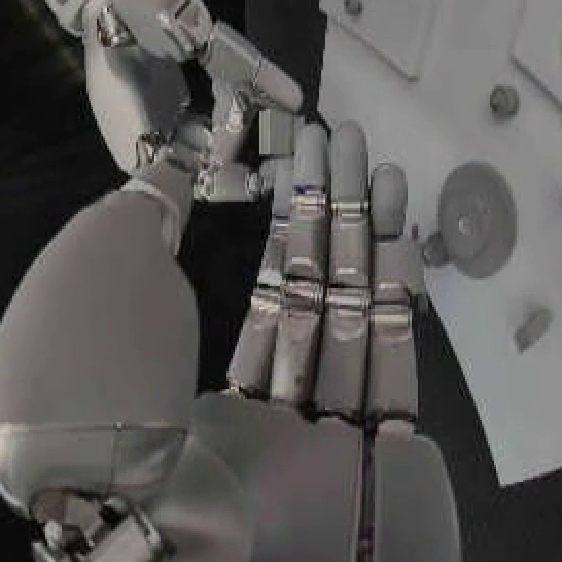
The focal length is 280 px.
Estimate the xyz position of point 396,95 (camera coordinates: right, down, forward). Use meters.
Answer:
(0.105, -0.122, 0.214)

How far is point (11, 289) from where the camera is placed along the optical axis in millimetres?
646

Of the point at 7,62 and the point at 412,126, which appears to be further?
the point at 7,62

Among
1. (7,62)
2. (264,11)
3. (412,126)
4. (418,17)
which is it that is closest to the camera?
(418,17)

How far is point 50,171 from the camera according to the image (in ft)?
3.054

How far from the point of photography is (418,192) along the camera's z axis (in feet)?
0.735

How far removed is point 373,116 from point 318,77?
130mm

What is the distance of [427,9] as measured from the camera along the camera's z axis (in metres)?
0.143

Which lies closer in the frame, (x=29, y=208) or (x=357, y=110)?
(x=357, y=110)

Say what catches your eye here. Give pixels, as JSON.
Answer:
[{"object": "gear-like disc", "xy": [474, 221]}]

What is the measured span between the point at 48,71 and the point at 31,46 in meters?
0.128

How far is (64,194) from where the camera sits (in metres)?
0.868

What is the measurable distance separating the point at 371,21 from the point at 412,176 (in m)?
0.110

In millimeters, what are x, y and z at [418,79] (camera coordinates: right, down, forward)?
(113, -117, 184)

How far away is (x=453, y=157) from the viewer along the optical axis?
7.01 inches

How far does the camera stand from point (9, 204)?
822mm

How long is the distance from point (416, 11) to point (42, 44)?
4.324 ft

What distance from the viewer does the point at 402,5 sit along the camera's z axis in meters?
0.158
